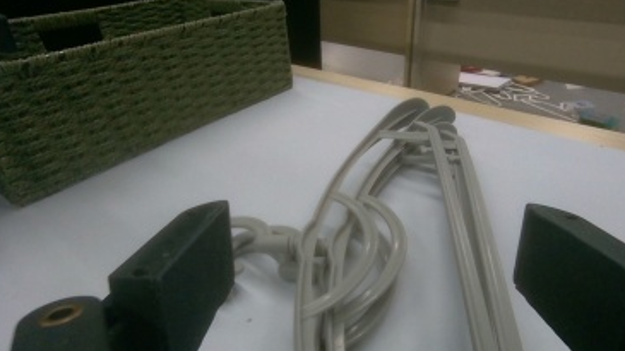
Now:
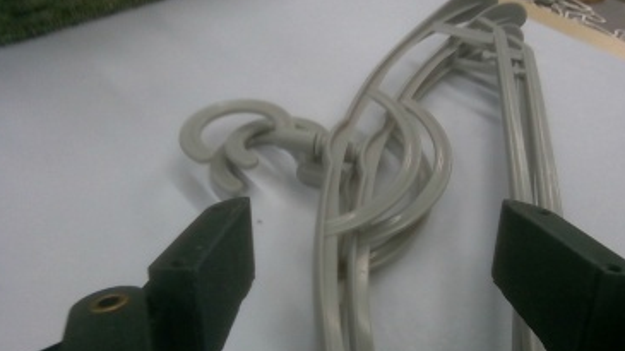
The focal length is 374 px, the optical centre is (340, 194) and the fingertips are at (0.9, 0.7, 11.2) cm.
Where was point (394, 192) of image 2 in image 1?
[359, 273]
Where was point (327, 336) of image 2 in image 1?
out of view
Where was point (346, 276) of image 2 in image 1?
out of view
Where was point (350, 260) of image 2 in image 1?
[327, 338]
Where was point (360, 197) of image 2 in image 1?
[332, 281]
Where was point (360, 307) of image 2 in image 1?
out of view
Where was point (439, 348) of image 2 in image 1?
out of view
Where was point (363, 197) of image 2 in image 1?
[335, 280]
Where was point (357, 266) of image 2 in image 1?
[333, 342]
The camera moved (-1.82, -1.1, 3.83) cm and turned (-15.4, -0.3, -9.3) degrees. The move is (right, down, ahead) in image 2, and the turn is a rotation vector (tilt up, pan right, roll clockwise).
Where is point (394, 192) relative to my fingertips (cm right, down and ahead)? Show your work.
In image 1: (359, 273)
Lens distortion: small
With the camera's turn undone = (359, 273) rotated by (15.4, 0.3, 9.3) degrees = (356, 174)
Shift in x = 356 - 394 = -38 px
Pixels from centre = 356 - 340 = 16 px
Depth = (focal length * move right - pixels from centre * move ahead) / shift = (374 * (-1.82) - 16 * 3.83) / (-38) = (-680.68 - 61.28) / (-38) = -741.96 / (-38) = 19.5 cm
Right of the camera = (x - centre x) * depth / focal length = (394 - 340) * 19.5 / 374 = 2.8 cm
Down from the camera = (y - centre y) * depth / focal length = (192 - 194) * 19.5 / 374 = -0.1 cm
From the fingertips = (right, down, depth) - fingertips = (2.8, -0.1, 19.5) - (0.9, 0.7, 11.2) = (1.9, -0.8, 8.3) cm
Is that point where the fingertips would close? no
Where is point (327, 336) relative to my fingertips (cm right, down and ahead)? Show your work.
In image 1: out of view, so can't triangulate
Depth ≈ 15.9 cm
Right of the camera = (x - centre x) * depth / focal length = (327 - 340) * 15.9 / 374 = -0.6 cm
Down from the camera = (y - centre y) * depth / focal length = (336 - 194) * 15.9 / 374 = 6.0 cm
From the fingertips = (right, down, depth) - fingertips = (-0.6, 6.0, 15.9) - (0.9, 0.7, 11.2) = (-1.5, 5.3, 4.7) cm
Is that point where the fingertips would close? no
